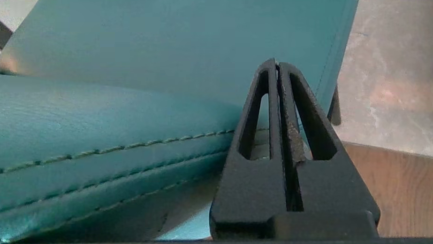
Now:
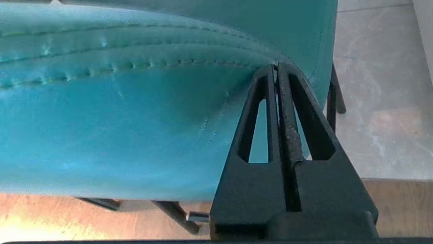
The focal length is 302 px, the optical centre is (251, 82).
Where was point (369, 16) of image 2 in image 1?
out of view
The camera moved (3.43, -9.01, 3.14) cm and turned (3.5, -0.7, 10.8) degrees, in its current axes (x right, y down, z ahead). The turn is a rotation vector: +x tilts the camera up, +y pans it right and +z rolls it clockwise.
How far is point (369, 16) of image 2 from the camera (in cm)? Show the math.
Same point in image 1: out of view, so can't triangulate
Depth ~ 104.3 cm
